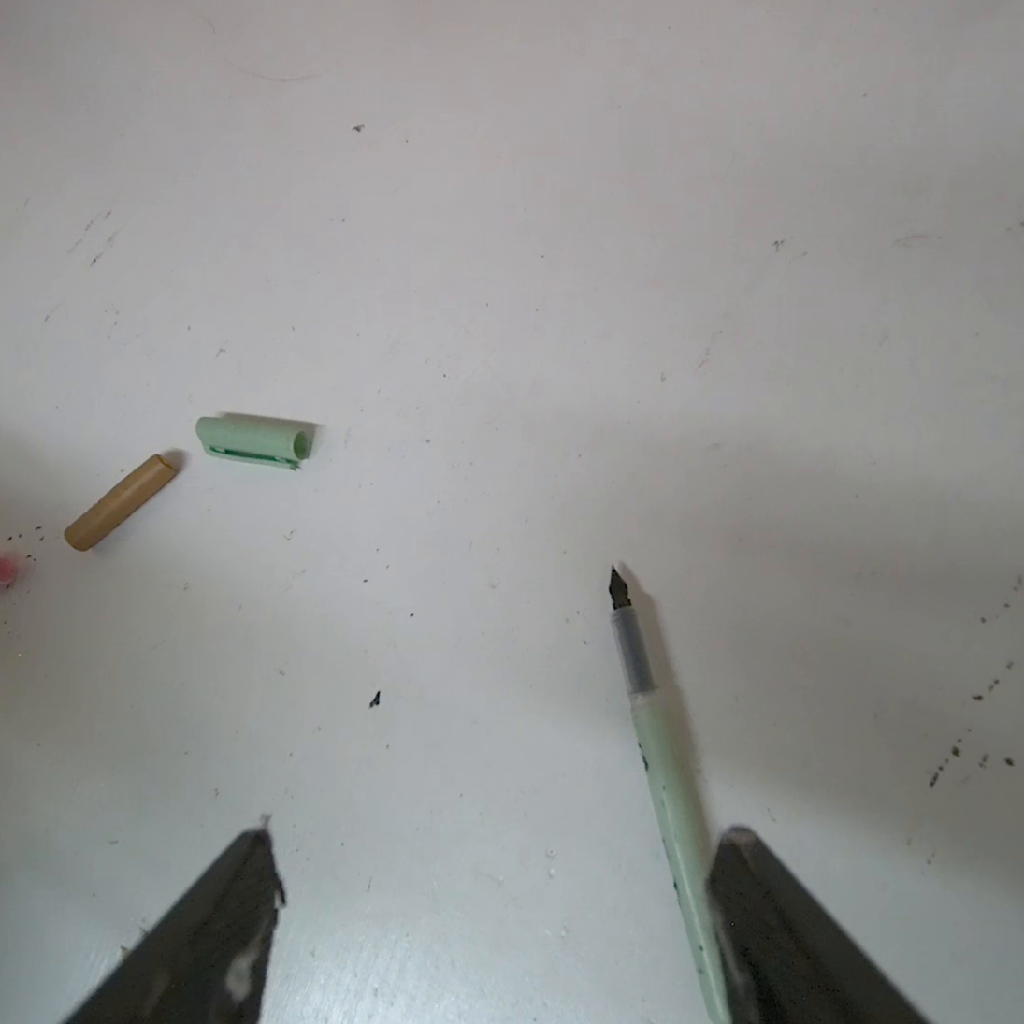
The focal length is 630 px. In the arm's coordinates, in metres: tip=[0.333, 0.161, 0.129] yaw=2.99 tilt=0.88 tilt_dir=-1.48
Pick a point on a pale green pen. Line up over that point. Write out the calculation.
Pale green pen: pixel (665, 771)
Going straight down, the gripper lands at: (587, 817)
Offset right in the picture ≈ 0.025 m
Offset up in the picture ≈ 0.013 m
Picture right, in the arm's axes = (cos(yaw), sin(yaw)) = (cos(2.99), sin(2.99)) = (-0.989, 0.151)
Picture up, in the arm's axes = (-sin(yaw), cos(yaw)) = (-0.151, -0.989)
Move = offset right * picture right + offset up * picture up = 0.025 * (-0.989, 0.151) + 0.013 * (-0.151, -0.989) = (-0.027, -0.009) m
Target = tip + move = (0.333, 0.161) + (-0.027, -0.009) = (0.306, 0.152) m
Length of the move = sqrt((-0.027)^2 + (-0.009)^2) = 0.028 m
Lined up already (within 0.02 m)? 0.028 >= 0.02, so no
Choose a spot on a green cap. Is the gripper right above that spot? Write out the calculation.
Green cap: pixel (258, 441)
Going straight down, the gripper lands at: (587, 817)
Offset right in the picture ≈ -0.136 m
Offset up in the picture ≈ 0.141 m
Picture right, in the arm's axes = (cos(yaw), sin(yaw)) = (cos(2.99), sin(2.99)) = (-0.989, 0.151)
Picture up, in the arm's axes = (-sin(yaw), cos(yaw)) = (-0.151, -0.989)
Move = offset right * picture right + offset up * picture up = -0.136 * (-0.989, 0.151) + 0.141 * (-0.151, -0.989) = (0.113, -0.160) m
Target = tip + move = (0.333, 0.161) + (0.113, -0.160) = (0.446, 0.001) m
Length of the move = sqrt(0.113^2 + (-0.160)^2) = 0.196 m
Lined up (within 0.02 m)? 0.196 >= 0.02, so no
